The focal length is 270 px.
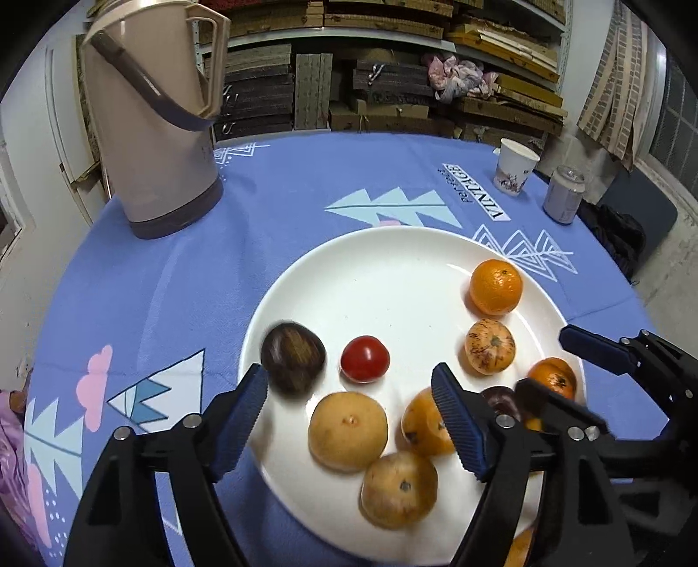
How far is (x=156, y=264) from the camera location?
0.819ft

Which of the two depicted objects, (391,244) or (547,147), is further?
(547,147)

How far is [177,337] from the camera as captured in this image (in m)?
0.197

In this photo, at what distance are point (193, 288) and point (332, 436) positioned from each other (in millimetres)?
196

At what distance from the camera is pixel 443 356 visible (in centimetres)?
19.2

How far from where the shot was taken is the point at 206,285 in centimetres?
23.4

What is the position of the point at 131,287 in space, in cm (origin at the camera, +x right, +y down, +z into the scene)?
(-24.6, -1.1, 22.8)

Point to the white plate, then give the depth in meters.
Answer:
(393,271), 0.233 meters

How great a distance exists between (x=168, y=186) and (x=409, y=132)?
120.9 cm

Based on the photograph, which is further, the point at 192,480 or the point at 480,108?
the point at 480,108

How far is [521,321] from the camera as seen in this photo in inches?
8.19

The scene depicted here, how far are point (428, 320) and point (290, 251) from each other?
15.0 centimetres

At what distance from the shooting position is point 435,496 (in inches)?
4.35

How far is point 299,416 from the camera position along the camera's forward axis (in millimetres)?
158

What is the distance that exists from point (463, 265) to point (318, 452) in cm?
19.9

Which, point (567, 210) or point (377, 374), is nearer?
point (377, 374)

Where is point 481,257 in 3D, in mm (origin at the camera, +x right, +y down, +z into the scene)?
(123, -37, 229)

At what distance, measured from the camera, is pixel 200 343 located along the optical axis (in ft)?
0.642
